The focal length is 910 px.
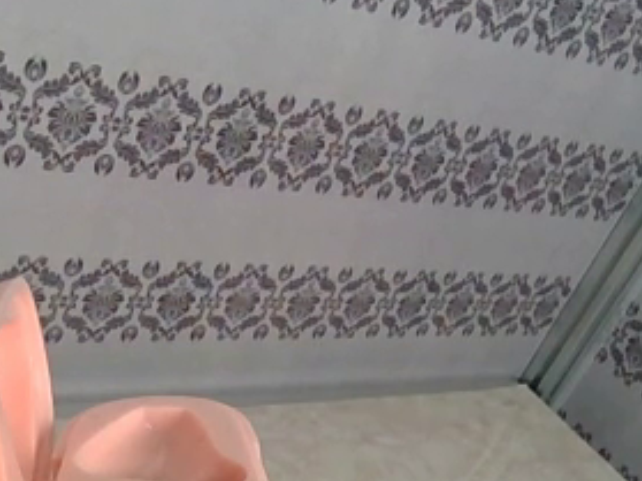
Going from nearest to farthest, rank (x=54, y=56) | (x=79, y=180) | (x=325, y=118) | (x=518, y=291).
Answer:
(x=54, y=56) < (x=79, y=180) < (x=325, y=118) < (x=518, y=291)

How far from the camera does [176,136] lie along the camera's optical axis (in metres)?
0.579

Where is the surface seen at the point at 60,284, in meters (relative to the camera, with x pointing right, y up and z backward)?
(-0.174, -0.029, -0.590)

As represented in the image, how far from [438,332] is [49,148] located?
17.36 inches

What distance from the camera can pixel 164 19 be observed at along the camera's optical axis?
0.530m

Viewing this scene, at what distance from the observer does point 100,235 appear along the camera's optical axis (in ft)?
1.928

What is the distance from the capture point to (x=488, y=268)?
2.756ft

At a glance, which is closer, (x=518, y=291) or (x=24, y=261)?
(x=24, y=261)

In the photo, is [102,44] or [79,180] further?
[79,180]

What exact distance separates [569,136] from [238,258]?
12.15 inches

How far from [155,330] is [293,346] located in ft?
0.454

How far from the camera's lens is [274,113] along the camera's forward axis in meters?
0.613

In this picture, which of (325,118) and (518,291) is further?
(518,291)

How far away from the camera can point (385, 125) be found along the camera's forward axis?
0.675 m

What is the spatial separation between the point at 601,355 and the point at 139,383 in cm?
48.5

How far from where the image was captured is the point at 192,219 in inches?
24.56

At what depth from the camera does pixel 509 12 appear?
680mm

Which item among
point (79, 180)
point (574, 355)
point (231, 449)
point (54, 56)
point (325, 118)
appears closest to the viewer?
point (231, 449)

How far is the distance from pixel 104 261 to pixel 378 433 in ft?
0.905

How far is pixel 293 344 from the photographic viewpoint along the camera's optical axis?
2.474ft

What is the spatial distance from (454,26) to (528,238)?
0.830 ft

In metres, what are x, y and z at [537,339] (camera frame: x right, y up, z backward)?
(0.212, -0.100, -0.949)

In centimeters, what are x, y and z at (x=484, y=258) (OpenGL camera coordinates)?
(13.9, -1.7, -82.8)
